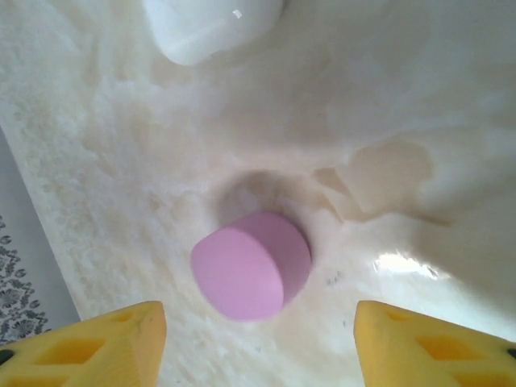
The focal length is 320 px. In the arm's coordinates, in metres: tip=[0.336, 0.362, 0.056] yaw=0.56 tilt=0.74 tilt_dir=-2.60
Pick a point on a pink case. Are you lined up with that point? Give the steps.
Pink case: pixel (251, 264)
Going straight down, the gripper lands at: (336, 252)
Offset right in the picture: about -0.021 m
Offset up in the picture: about -0.002 m
Picture right, in the arm's axes = (cos(yaw), sin(yaw)) = (cos(0.56), sin(0.56)) = (0.847, 0.531)
Picture up, in the arm's axes = (-sin(yaw), cos(yaw)) = (-0.531, 0.847)
Move = offset right * picture right + offset up * picture up = -0.021 * (0.847, 0.531) + (-0.002) * (-0.531, 0.847) = (-0.017, -0.013) m
Target = tip + move = (0.336, 0.362) + (-0.017, -0.013) = (0.319, 0.349) m
Distance to move = sqrt((-0.017)^2 + (-0.013)^2) = 0.021 m
Lined up (within 0.02 m)? 0.021 >= 0.02, so no
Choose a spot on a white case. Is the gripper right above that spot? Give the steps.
White case: pixel (211, 25)
Going straight down, the gripper lands at: (336, 252)
Offset right in the picture: about -0.044 m
Offset up in the picture: about 0.079 m
Picture right, in the arm's axes = (cos(yaw), sin(yaw)) = (cos(0.56), sin(0.56)) = (0.847, 0.531)
Picture up, in the arm's axes = (-sin(yaw), cos(yaw)) = (-0.531, 0.847)
Move = offset right * picture right + offset up * picture up = -0.044 * (0.847, 0.531) + 0.079 * (-0.531, 0.847) = (-0.079, 0.044) m
Target = tip + move = (0.336, 0.362) + (-0.079, 0.044) = (0.257, 0.406) m
Distance to move = sqrt((-0.079)^2 + 0.044^2) = 0.090 m
Lined up (within 0.02 m)? 0.090 >= 0.02, so no
